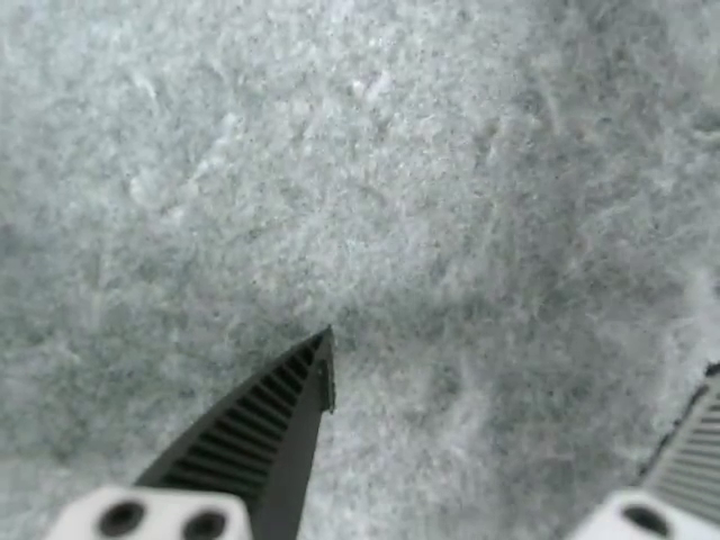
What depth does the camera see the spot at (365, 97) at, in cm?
It's about 13.9 centimetres away.

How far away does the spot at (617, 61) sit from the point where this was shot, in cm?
14.9 centimetres or so.

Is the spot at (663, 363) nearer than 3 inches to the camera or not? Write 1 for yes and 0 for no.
0

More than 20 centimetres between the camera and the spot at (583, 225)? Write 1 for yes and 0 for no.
0

